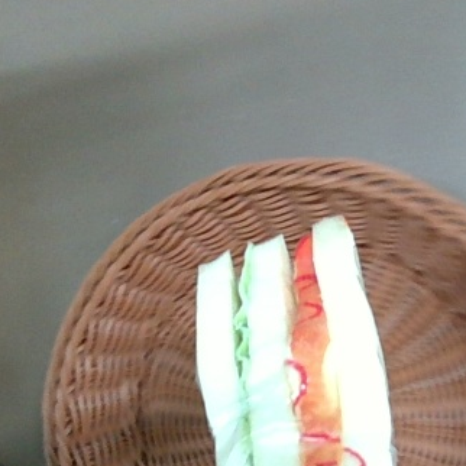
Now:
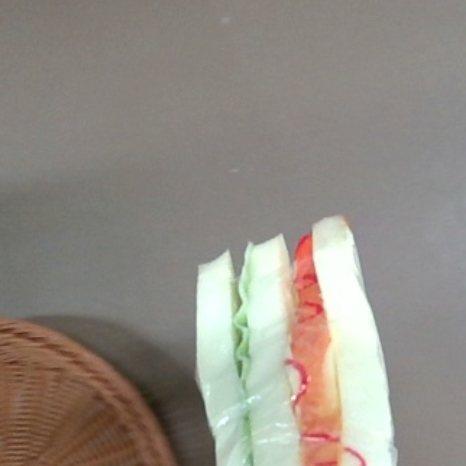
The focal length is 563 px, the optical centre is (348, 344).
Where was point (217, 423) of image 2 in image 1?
moved
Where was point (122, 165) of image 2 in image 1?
out of view
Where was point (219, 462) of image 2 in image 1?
moved
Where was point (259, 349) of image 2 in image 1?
moved
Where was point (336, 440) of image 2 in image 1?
moved
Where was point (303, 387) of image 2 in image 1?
moved
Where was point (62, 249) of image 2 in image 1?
[358, 92]
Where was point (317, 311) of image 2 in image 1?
moved
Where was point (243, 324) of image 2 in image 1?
moved
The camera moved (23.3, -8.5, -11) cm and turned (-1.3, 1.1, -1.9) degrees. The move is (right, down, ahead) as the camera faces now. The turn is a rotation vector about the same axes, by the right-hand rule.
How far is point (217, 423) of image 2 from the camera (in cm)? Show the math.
In image 1: it moved, so can't triangulate
Depth ≈ 14.4 cm
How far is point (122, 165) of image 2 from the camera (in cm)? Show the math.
In image 1: out of view, so can't triangulate
Depth ≈ 43.9 cm
